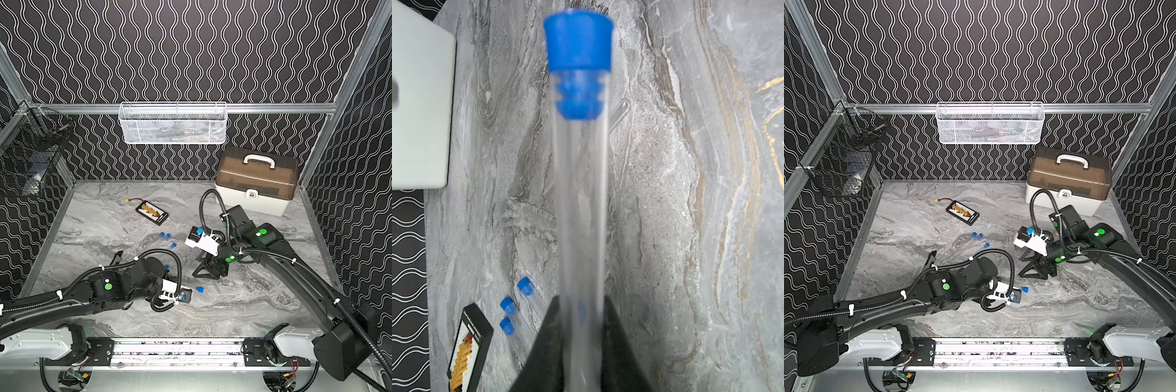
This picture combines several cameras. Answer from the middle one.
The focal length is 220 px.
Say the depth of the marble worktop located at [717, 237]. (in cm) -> 18.8 centimeters
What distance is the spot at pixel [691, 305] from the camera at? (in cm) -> 20.0 centimeters
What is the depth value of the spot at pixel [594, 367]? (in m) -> 0.063 meters
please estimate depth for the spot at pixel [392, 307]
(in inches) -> 19.8 inches
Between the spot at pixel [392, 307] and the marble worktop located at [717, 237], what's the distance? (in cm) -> 66.8 centimeters
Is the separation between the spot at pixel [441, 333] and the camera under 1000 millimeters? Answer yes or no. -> Yes
